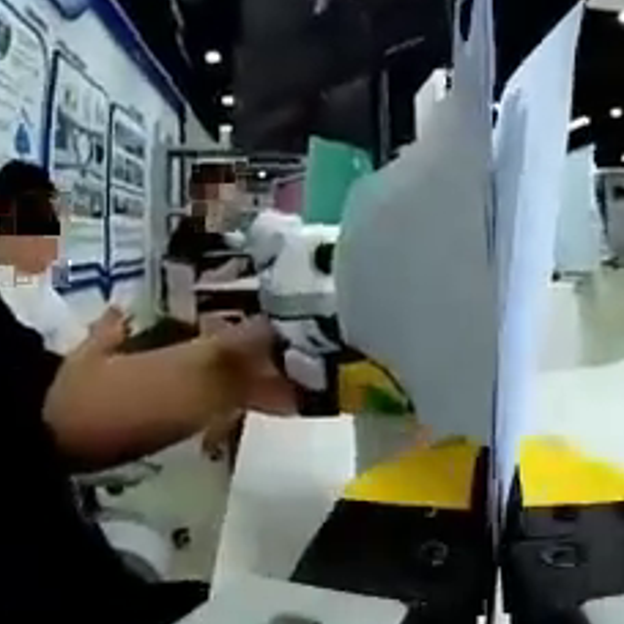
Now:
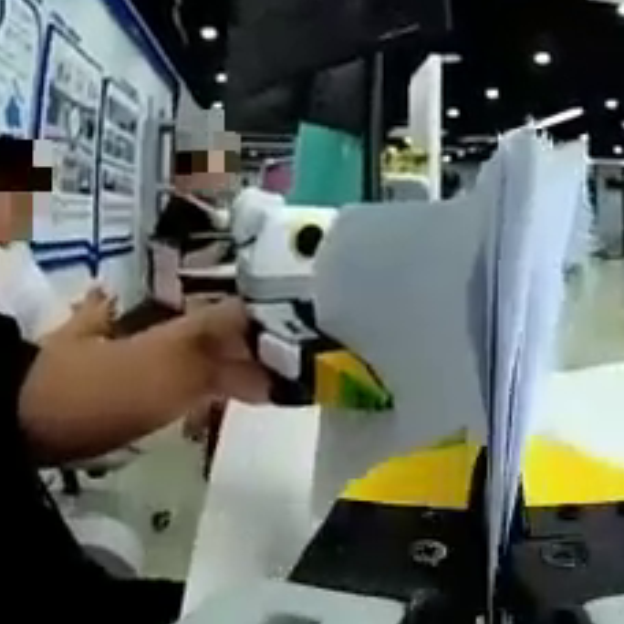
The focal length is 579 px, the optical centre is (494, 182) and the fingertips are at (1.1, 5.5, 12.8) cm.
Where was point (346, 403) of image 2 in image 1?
[369, 412]
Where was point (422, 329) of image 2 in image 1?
[435, 333]
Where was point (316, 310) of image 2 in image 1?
[339, 324]
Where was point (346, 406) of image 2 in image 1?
[369, 415]
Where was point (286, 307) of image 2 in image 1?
[309, 323]
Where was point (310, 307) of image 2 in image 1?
[334, 322]
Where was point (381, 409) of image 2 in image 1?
[403, 414]
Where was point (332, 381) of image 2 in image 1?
[356, 392]
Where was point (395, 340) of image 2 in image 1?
[409, 346]
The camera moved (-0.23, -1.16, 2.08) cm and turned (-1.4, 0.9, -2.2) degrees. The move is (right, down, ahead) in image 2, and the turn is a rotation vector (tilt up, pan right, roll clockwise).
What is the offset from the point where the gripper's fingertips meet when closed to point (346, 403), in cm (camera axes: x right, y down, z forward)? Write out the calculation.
Match in image 1: (369, 412)
Lens distortion: too large to triangulate
Estimated depth ≈ 28.1 cm
Right of the camera ≈ -7.8 cm
Down from the camera ≈ 11.6 cm
Offset = (right, down, depth) − fingertips = (-7.8, 11.6, 28.1) − (1.1, 5.5, 12.8) = (-8.9, 6.1, 15.3) cm
Would closing now pinch that exact spot? no
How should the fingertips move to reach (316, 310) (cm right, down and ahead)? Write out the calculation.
Match in image 1: (339, 324)
Lens distortion: small
Without the rotation = (339, 324) rotated by (1.4, -0.9, 2.2) degrees = (325, 303)
Parallax in x = 325 − 316 = 9 px, too small to triangulate
Estimated depth ≈ 34.0 cm
Right of the camera ≈ -11.1 cm
Down from the camera ≈ 8.0 cm
Offset = (right, down, depth) − fingertips = (-11.1, 8.0, 34.0) − (1.1, 5.5, 12.8) = (-12.2, 2.5, 21.2) cm
Would closing now pinch that exact spot? no
